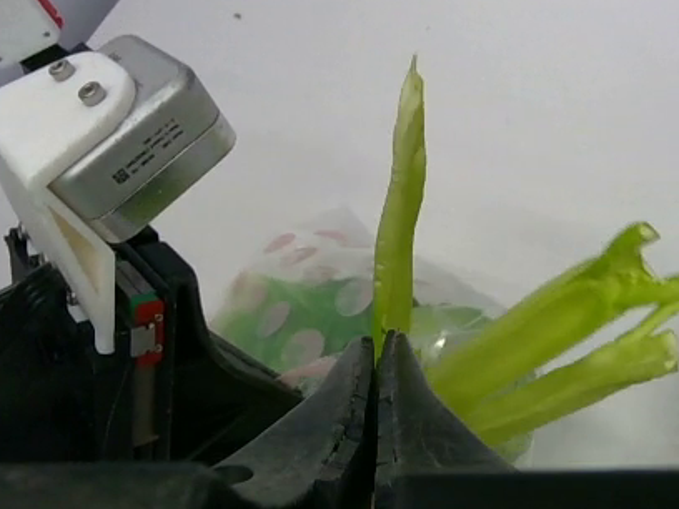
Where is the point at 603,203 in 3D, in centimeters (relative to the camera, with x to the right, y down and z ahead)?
(19.6, -3.8, 47.3)

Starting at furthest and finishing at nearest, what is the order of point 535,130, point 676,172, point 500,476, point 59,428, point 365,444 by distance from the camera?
point 535,130
point 676,172
point 59,428
point 365,444
point 500,476

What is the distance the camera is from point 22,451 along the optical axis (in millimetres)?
180

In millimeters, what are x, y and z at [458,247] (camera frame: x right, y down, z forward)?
(90, -6, 492)

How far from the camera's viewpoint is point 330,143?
569mm

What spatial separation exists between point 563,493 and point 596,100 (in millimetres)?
535

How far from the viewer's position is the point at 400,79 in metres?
0.578

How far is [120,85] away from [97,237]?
0.115 feet

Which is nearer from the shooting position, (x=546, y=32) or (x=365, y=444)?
(x=365, y=444)

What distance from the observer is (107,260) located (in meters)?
0.162

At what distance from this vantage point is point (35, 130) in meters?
0.154

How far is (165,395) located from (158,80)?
0.090 meters

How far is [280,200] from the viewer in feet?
1.827

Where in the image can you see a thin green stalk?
[401,195]

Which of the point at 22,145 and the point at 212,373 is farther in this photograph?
the point at 212,373

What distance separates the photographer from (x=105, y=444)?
185mm

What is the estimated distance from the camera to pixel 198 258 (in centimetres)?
55.5
